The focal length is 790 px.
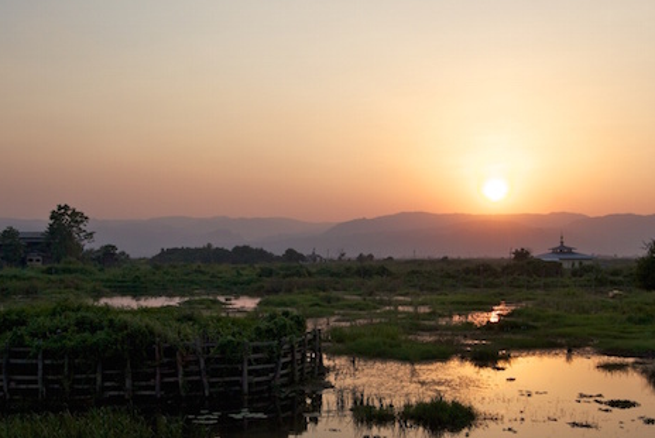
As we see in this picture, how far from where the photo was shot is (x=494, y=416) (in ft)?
67.1

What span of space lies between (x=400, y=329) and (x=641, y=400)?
1576 centimetres

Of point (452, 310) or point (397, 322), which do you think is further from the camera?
point (452, 310)

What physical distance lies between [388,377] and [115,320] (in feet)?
30.8

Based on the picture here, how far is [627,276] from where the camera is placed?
264 feet

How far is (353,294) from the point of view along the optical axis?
62.3m

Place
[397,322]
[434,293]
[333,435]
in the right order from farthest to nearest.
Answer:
[434,293], [397,322], [333,435]

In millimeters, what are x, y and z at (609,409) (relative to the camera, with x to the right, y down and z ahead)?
(7717, 5225, 21555)

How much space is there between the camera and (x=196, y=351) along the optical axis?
2193 cm

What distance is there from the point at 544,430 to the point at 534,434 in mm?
584

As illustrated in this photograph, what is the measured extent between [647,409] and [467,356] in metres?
10.2

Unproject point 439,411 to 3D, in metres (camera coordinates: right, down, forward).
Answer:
(2.81, 4.84, 19.57)

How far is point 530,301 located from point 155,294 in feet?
105

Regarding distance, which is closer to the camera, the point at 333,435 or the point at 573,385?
the point at 333,435

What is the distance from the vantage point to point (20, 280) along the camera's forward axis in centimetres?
7429

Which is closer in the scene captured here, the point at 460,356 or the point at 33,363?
the point at 33,363

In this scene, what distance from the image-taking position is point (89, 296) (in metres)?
64.7

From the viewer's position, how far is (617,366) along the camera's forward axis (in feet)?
95.6

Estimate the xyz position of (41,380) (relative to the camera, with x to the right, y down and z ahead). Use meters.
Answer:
(-7.77, 4.40, 21.06)

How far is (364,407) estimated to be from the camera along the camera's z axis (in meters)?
20.3

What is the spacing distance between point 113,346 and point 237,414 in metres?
3.95

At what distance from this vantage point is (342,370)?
27643 mm

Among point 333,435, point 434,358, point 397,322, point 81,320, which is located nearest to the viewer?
point 333,435
